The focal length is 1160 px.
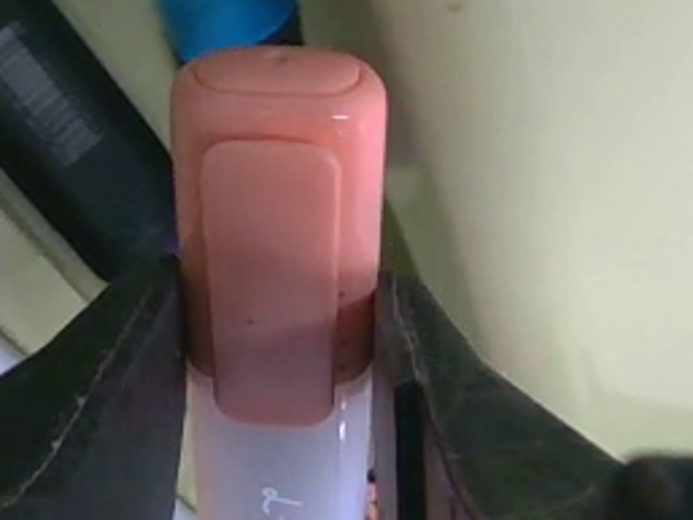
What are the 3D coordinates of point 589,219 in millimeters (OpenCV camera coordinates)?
(34, -6, 166)

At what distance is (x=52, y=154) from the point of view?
0.682 ft

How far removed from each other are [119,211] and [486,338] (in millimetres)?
77

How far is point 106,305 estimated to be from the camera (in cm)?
12.4

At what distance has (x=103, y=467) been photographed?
90mm

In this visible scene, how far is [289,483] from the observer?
14.6 cm

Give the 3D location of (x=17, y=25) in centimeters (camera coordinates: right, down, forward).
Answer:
(-5.5, -3.9, 18.9)

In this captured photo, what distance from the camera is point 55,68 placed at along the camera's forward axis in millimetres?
198

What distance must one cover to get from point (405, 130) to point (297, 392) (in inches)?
1.51

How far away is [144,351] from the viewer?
0.111 m

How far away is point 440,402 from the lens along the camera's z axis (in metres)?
0.097

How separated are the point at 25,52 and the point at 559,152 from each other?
9.5 centimetres

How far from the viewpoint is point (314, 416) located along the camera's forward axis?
0.140 meters

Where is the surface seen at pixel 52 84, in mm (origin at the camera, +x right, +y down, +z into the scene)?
(-52, -31, 199)

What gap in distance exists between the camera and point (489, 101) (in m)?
0.139

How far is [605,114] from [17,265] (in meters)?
0.080

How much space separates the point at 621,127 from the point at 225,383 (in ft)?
0.204
